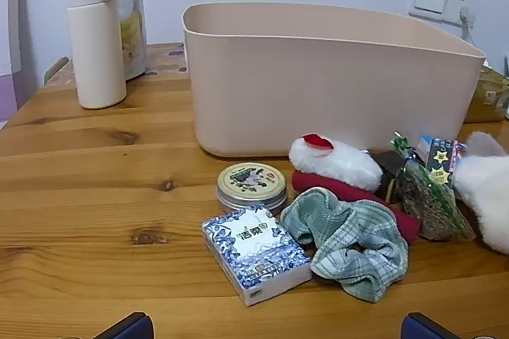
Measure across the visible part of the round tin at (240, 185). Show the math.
Physical size ≈ 5.2 cm
Edge pixels: (216, 184), (286, 187)
Size in pixels = √((286 − 216)² + (187 − 184)²) = 70 px
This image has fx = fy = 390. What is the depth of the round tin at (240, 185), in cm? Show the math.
Depth = focal length × physical size ÷ size in pixels = 390 × 5.2 ÷ 70 = 29.0 cm
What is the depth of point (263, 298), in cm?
22.5
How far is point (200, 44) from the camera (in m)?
0.268
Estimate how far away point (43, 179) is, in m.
0.313
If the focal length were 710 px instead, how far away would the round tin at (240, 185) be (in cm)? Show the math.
Depth = focal length × physical size ÷ size in pixels = 710 × 5.2 ÷ 70 = 52.7 cm
